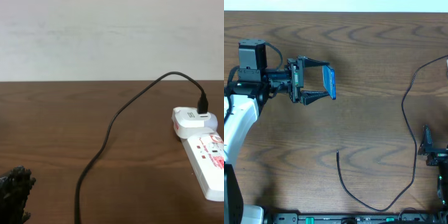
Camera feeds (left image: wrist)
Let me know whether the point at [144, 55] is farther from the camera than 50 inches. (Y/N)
N

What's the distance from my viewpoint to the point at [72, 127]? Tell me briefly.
Roughly 16.3 inches.

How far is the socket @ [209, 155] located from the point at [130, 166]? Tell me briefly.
Close to 4.8 inches.

